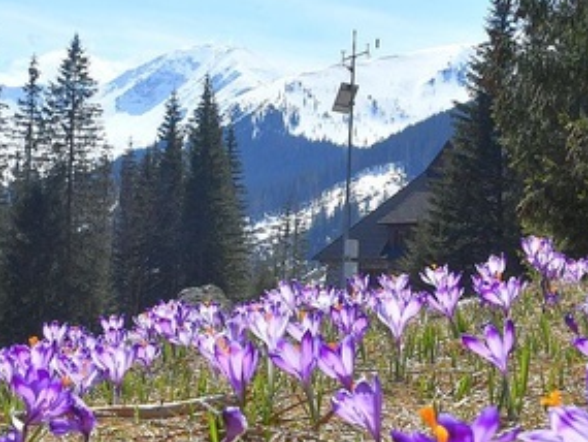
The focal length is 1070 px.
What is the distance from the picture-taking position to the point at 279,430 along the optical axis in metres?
2.89

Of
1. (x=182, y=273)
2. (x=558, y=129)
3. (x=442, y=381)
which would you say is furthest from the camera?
(x=182, y=273)

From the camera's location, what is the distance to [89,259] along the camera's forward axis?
50.0 m

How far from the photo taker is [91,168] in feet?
185

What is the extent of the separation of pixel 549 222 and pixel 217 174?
43.5m

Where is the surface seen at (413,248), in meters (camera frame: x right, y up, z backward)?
(4.63, -1.10, -41.41)

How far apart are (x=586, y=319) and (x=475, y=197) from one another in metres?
31.7

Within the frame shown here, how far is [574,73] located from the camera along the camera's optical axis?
50.6 feet

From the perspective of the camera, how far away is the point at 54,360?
377 cm

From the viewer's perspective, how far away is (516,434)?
6.01 feet

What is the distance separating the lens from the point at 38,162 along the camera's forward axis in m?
55.9

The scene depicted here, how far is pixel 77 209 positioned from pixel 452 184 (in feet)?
73.4

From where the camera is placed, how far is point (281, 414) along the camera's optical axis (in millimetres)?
3083

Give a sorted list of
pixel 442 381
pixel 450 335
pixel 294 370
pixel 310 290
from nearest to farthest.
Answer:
1. pixel 294 370
2. pixel 442 381
3. pixel 450 335
4. pixel 310 290

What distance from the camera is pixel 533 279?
7.56 metres

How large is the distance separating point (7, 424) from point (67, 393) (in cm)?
95

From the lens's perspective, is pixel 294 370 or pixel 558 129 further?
pixel 558 129

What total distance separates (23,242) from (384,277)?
4329cm

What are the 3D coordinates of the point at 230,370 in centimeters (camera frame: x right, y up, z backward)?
(-17, -41, -289)

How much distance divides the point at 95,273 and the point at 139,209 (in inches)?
427

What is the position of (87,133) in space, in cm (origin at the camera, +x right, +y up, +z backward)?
(-1057, 444, -5572)

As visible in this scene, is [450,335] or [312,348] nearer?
[312,348]

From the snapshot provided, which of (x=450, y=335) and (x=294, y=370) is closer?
(x=294, y=370)
